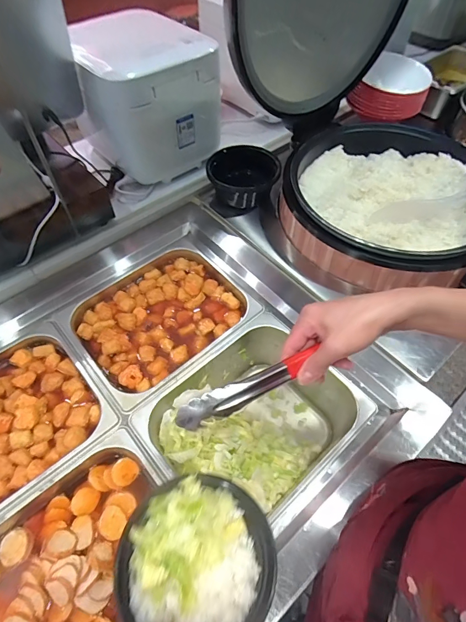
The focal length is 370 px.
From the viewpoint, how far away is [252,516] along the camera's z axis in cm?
42.4

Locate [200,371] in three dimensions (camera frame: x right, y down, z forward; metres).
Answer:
(-0.058, 0.108, 0.659)

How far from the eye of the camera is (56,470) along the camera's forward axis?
1.805 feet

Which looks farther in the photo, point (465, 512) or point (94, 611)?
point (94, 611)

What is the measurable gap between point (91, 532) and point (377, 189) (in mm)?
866

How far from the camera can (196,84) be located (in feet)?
2.495

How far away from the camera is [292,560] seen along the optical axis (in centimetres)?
47.9

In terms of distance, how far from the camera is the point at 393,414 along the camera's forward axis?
1.953ft

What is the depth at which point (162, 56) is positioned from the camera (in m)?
0.783

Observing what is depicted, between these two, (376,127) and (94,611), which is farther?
(376,127)

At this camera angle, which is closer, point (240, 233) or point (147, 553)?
point (147, 553)

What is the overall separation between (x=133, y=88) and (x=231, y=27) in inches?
7.98

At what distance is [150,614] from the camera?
1.146ft

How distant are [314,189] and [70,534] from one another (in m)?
0.798

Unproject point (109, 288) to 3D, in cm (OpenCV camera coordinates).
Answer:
(-25.8, -4.6, 77.0)

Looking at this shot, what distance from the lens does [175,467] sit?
2.026 ft

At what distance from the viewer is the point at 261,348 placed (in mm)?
763

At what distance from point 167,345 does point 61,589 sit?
15.00 inches

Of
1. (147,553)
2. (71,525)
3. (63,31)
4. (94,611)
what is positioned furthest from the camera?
(63,31)

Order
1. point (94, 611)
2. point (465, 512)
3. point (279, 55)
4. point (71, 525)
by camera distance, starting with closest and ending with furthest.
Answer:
point (465, 512), point (94, 611), point (71, 525), point (279, 55)

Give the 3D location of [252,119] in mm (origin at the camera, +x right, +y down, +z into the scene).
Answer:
(52, -527, 1020)

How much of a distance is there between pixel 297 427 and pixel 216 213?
49.6 cm

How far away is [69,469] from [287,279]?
504mm
